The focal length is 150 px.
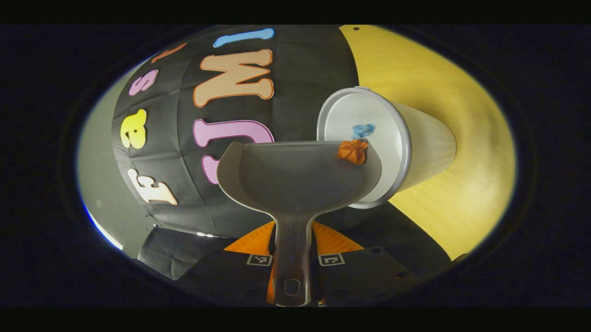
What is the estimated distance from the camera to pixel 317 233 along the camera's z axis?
0.105 metres

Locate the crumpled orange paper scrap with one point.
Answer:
(353, 151)

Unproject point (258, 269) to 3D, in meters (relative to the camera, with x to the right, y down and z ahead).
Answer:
(-0.019, 0.059, 0.054)

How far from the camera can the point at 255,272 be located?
52mm

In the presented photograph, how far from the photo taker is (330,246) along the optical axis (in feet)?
0.277

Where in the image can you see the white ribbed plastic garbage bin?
(418,143)

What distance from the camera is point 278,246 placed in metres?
0.093

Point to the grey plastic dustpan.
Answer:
[295,180]

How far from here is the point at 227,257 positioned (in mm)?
62

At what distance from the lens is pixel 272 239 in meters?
0.098

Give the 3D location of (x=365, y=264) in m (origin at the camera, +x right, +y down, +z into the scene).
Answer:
(0.036, 0.057, 0.052)

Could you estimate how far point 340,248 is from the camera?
0.081 metres

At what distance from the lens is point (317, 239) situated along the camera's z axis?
0.096 metres

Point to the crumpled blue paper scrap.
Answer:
(362, 130)
